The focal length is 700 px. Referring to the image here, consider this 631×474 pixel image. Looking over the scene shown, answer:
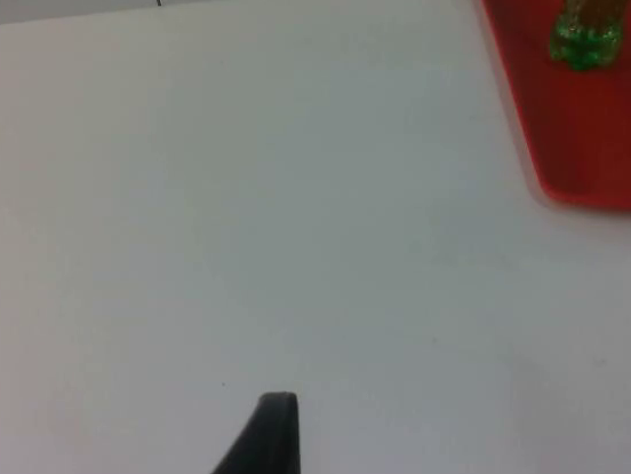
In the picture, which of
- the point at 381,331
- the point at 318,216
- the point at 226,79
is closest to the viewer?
the point at 381,331

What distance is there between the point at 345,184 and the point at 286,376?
0.174m

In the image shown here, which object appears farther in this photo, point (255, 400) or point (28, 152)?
point (28, 152)

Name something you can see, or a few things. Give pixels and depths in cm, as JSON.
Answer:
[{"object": "tray", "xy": [615, 149], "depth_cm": 55.9}]

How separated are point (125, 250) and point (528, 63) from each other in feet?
1.278

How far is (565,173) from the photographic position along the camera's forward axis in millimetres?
545

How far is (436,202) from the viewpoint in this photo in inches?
21.03

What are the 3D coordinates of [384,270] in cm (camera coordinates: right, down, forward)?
(4.9, 2.4, 49.4)

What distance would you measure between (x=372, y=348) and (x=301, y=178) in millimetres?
167

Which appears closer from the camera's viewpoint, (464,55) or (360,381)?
(360,381)

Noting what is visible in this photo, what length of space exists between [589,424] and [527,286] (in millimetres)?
102

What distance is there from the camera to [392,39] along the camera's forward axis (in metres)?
0.677

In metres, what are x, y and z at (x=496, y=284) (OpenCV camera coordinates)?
(0.124, 0.033, 0.481)

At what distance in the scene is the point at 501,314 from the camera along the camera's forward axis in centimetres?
46.5

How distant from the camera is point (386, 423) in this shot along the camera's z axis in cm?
41.9

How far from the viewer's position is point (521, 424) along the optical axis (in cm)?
41.4

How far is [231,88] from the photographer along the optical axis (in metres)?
0.641

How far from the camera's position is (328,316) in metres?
0.471
